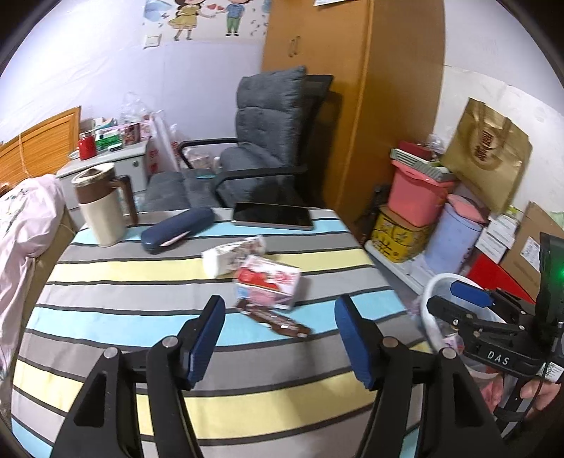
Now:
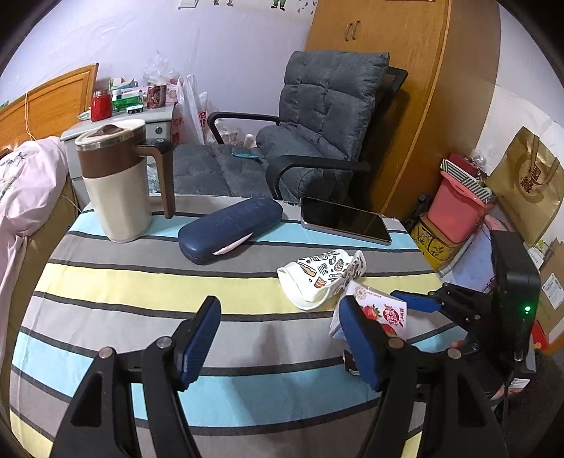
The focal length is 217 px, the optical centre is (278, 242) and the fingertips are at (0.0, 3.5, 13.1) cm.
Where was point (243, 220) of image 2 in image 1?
[182, 223]
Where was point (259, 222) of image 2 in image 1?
[193, 223]
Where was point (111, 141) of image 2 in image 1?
[94, 180]
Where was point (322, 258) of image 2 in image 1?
[235, 243]
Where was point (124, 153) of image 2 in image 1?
[102, 186]
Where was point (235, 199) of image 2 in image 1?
[182, 211]
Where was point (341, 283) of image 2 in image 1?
[236, 257]
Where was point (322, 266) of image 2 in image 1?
[233, 248]
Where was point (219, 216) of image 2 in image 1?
[166, 222]
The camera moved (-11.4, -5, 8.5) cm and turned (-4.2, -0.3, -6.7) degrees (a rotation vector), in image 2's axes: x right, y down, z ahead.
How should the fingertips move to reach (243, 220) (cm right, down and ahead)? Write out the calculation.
Same point in image 1: (182, 223)
Lens distortion: too large to triangulate
Depth: about 25.7 cm
Right of the camera = (x - centre x) * depth / focal length = (243 - 278) * 25.7 / 217 = -4.1 cm
Down from the camera = (y - centre y) * depth / focal length = (220 - 242) * 25.7 / 217 = -2.6 cm
Offset = (right, down, depth) - fingertips = (-4.1, -2.6, 25.7) - (0.0, 3.5, 13.1) = (-4.1, -6.1, 12.6) cm
Between the fingers? no
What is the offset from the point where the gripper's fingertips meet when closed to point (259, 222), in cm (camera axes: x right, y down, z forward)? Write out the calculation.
Same point in image 1: (193, 223)
Lens distortion: too large to triangulate
Depth: about 26.8 cm
Right of the camera = (x - centre x) * depth / focal length = (259 - 278) * 26.8 / 217 = -2.3 cm
Down from the camera = (y - centre y) * depth / focal length = (222 - 242) * 26.8 / 217 = -2.5 cm
Offset = (right, down, depth) - fingertips = (-2.3, -2.5, 26.8) - (0.0, 3.5, 13.1) = (-2.3, -6.0, 13.7) cm
Between the fingers? no
